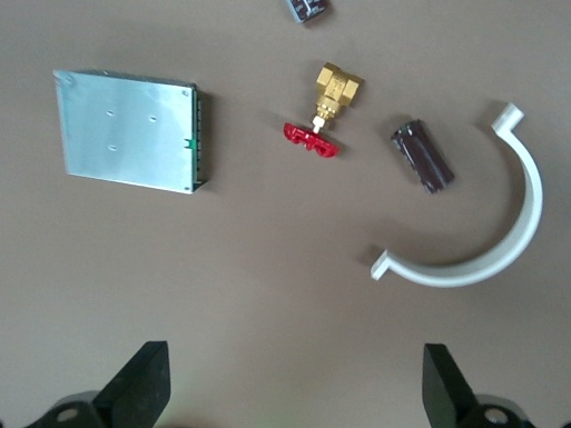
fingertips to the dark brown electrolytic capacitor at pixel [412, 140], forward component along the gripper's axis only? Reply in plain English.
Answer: Only counting the approach direction, the dark brown electrolytic capacitor at pixel [412, 140] is forward of the fingertip plane by 217 millimetres.
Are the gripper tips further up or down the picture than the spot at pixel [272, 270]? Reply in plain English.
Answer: In the picture, the gripper tips appear further down.
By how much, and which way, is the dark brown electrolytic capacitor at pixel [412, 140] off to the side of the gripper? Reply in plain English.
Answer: To line the gripper up with the dark brown electrolytic capacitor at pixel [412, 140], it needs to move 87 millimetres to the right.
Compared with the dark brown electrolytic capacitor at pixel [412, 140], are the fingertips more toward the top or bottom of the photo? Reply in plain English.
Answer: The fingertips are closer to the bottom edge than the dark brown electrolytic capacitor at pixel [412, 140].
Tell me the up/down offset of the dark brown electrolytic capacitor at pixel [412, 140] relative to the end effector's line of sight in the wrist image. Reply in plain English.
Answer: In the gripper frame, the vertical correction needed to align with the dark brown electrolytic capacitor at pixel [412, 140] is 98 millimetres up.
